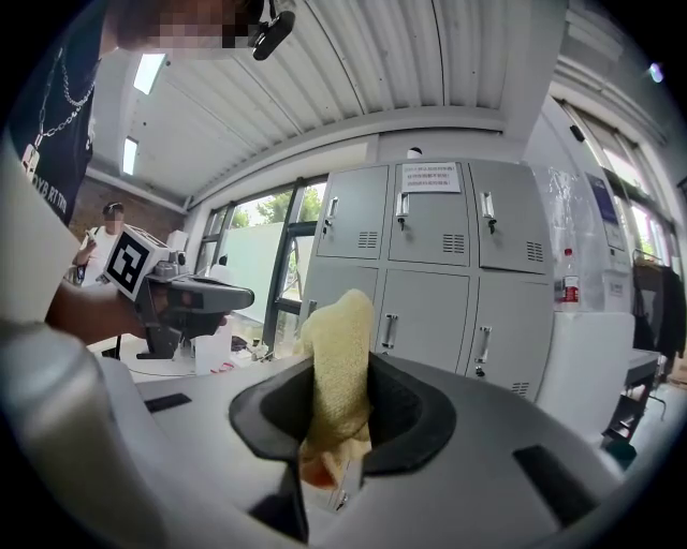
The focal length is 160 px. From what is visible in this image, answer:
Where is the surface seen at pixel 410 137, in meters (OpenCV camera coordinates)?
(0.573, -1.181, 1.116)

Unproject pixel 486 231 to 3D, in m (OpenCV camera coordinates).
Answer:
(0.459, -0.135, 0.417)

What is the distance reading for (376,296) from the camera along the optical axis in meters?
0.53

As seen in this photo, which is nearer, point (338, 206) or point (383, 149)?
point (338, 206)

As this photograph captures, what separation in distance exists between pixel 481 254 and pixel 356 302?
527mm

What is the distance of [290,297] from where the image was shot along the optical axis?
5.664 ft

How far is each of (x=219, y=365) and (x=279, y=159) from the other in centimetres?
244.2

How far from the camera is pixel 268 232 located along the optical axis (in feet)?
6.66

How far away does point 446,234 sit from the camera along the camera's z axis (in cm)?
47.9

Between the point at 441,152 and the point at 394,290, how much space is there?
1252mm

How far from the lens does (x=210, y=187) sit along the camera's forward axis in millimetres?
2474

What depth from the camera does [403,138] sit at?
1.14 m

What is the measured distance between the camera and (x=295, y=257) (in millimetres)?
1797

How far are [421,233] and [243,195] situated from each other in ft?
10.24

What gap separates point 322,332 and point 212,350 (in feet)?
6.05

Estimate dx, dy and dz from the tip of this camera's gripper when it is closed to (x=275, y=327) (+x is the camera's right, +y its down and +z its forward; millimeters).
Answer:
(-772, 562, 1574)

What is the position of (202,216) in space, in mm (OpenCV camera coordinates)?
(-3240, -1291, 2868)

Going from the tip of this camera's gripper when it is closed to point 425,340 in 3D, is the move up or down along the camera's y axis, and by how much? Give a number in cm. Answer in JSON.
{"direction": "down", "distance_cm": 15.5}

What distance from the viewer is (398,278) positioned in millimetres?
517

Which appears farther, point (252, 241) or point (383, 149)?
point (252, 241)

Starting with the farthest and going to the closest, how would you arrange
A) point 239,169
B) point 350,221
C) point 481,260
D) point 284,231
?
point 239,169 > point 284,231 > point 350,221 > point 481,260

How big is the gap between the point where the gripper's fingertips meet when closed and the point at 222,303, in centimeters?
16.8

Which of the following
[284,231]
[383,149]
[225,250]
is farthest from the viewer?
[225,250]

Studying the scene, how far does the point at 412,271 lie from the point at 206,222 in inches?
172.47

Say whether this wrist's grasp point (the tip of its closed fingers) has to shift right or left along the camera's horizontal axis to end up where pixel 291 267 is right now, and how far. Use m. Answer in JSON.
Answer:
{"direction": "left", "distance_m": 0.604}

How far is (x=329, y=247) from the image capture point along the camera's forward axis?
647 millimetres

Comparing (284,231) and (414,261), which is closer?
(414,261)
